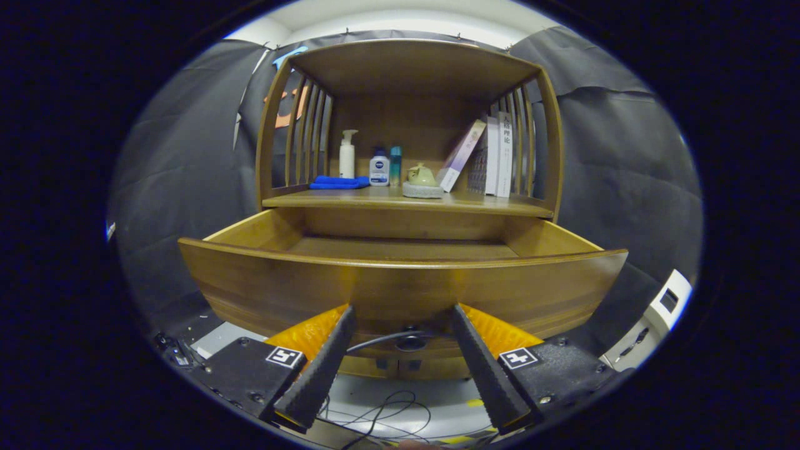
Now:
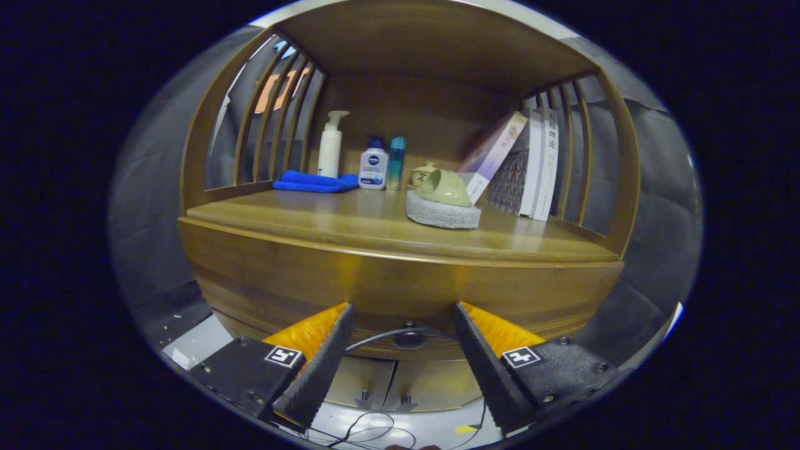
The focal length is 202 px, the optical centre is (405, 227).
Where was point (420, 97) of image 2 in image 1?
[409, 112]
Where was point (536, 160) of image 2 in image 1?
[495, 154]
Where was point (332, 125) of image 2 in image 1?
[347, 141]
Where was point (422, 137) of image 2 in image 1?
[413, 144]
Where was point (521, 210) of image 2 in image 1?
[486, 191]
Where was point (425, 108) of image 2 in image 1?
[413, 121]
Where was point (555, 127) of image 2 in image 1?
[509, 126]
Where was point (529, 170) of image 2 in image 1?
[489, 162]
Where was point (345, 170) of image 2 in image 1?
[359, 173]
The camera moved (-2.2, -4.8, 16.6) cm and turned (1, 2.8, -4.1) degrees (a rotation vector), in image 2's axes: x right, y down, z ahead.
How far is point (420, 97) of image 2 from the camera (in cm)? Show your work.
Same point in image 1: (409, 112)
Lens distortion: too large to triangulate
Estimated depth ~ 39.3 cm
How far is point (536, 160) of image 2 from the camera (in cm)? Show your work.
Same point in image 1: (495, 154)
Lens distortion: too large to triangulate
Estimated depth ~ 29.1 cm
